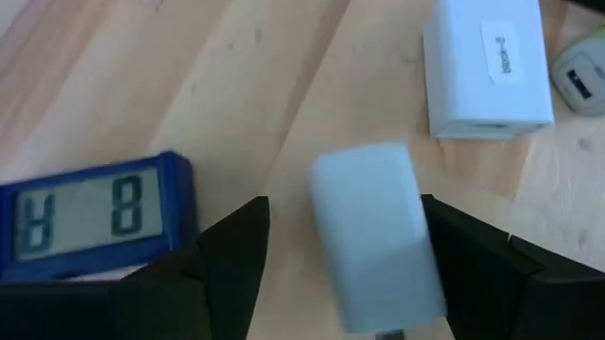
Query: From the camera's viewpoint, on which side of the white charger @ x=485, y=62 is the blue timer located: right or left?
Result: left
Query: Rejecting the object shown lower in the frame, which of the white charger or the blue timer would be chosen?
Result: the white charger
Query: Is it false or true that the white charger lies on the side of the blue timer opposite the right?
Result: false
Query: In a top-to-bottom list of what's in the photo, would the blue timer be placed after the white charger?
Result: yes
